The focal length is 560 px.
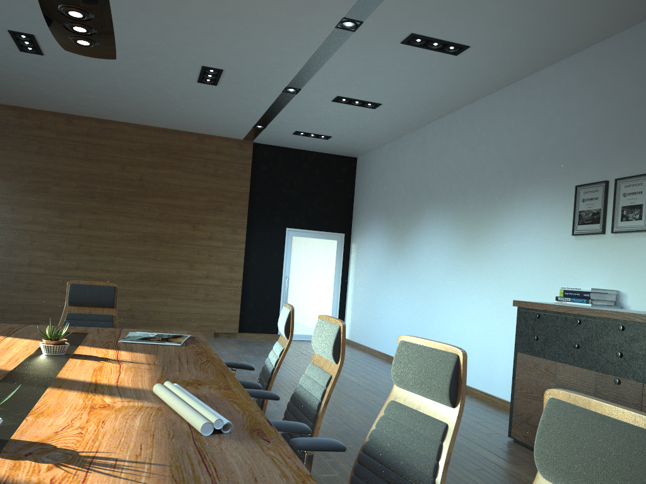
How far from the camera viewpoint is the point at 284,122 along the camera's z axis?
899 centimetres

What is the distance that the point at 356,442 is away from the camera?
451 cm

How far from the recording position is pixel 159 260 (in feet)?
32.8

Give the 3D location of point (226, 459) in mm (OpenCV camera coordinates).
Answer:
(-270, 536, 1559)

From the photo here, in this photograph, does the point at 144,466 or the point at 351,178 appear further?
the point at 351,178

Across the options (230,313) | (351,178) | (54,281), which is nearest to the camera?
(54,281)

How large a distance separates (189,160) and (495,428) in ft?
23.7

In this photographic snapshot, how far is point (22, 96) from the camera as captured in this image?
8.63m

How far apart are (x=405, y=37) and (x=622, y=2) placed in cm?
188

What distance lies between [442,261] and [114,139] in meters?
6.05

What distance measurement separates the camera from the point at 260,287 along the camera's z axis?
10.7m

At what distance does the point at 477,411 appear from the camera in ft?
19.6

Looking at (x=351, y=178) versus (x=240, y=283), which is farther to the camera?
(x=351, y=178)

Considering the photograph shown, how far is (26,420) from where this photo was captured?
178 cm

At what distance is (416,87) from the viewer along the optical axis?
22.6ft

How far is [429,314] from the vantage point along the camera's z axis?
26.0ft

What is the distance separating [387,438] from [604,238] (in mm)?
3825

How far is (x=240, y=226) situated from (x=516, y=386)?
666 centimetres

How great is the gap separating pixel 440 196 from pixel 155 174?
16.8 ft

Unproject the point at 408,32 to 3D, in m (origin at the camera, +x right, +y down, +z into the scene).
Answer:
(0.82, -2.26, 5.37)

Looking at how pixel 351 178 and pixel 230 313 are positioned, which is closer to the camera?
pixel 230 313

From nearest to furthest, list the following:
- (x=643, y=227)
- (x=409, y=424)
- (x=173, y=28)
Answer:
(x=409, y=424), (x=643, y=227), (x=173, y=28)

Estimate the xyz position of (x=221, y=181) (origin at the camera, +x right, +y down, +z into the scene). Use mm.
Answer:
(-1867, -1587, 10307)
